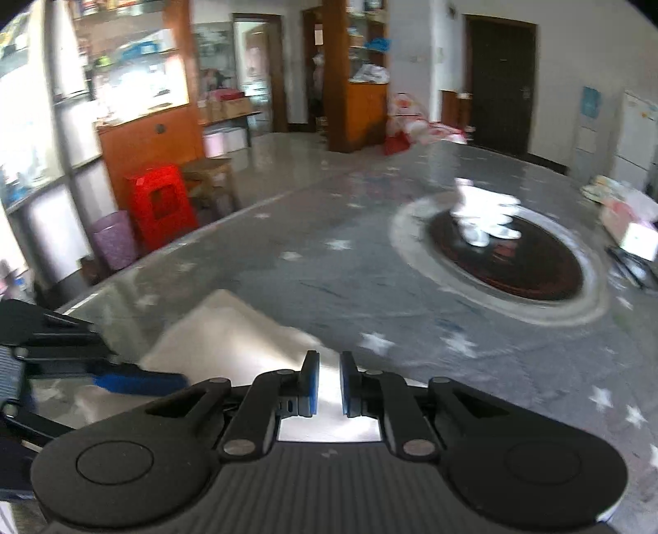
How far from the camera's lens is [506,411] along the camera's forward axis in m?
0.063

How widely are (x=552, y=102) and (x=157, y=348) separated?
4384 mm

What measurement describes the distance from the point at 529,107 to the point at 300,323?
421.9cm

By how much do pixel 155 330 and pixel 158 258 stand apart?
11.4 centimetres

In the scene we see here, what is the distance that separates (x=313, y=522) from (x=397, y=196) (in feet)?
1.317

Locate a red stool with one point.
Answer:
(161, 210)

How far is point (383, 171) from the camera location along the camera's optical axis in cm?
47.8

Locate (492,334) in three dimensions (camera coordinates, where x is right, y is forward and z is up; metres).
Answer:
(0.123, 0.204, -0.038)

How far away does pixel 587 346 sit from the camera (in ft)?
0.602

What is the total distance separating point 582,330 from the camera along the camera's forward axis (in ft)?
0.644

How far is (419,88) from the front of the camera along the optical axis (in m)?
2.813

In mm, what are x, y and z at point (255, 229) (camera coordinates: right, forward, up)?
(-82, 332, 61)

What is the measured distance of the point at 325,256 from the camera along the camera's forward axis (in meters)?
0.285

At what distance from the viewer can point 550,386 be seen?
0.162 meters

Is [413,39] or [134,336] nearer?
[134,336]

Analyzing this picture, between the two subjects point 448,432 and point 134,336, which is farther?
point 134,336

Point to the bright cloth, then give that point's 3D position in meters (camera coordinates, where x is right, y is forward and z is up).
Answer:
(230, 341), at (-0.066, 0.198, -0.039)

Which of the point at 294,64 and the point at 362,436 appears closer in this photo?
the point at 362,436

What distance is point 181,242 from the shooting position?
1.048 feet
